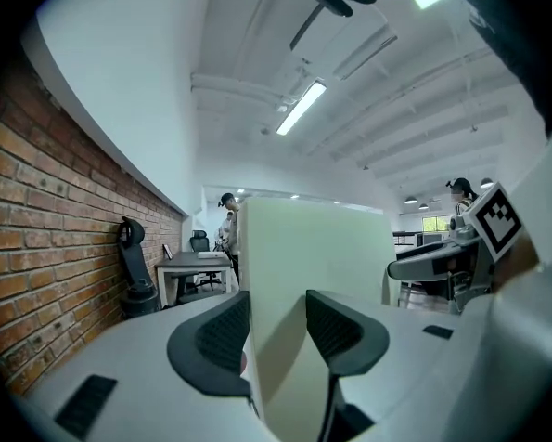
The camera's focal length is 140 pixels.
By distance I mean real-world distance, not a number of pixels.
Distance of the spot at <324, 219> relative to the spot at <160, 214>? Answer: 1.78 meters
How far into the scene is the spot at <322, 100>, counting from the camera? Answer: 2.03 meters
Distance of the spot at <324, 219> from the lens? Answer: 0.12 meters
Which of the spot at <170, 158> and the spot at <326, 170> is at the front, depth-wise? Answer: the spot at <170, 158>
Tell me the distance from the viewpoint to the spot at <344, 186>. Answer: 4.30 meters
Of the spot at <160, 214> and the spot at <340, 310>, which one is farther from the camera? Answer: the spot at <160, 214>
